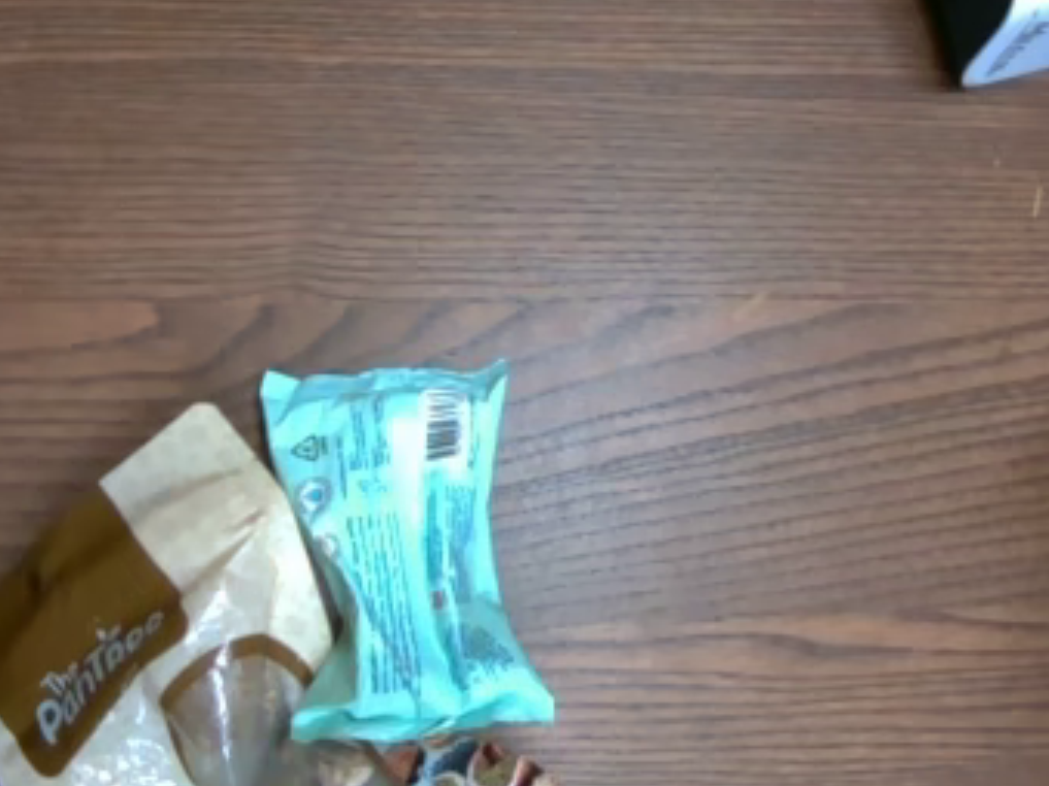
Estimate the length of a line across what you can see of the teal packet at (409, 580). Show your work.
Real size ≈ 12.5 cm
Edge pixels: (389, 370), (425, 733)
Apparent size = √((425 − 389)² + (733 − 370)²) = 365 px
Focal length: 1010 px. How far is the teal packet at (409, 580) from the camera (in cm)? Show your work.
Depth = focal length × real size ÷ apparent size = 1010 × 12.5 ÷ 365 = 34.6 cm
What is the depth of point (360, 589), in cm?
32.5
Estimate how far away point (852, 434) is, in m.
0.388
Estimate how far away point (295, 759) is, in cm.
32.6
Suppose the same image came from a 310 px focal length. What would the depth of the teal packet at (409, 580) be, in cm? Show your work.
Depth = focal length × real size ÷ apparent size = 310 × 12.5 ÷ 365 = 10.6 cm
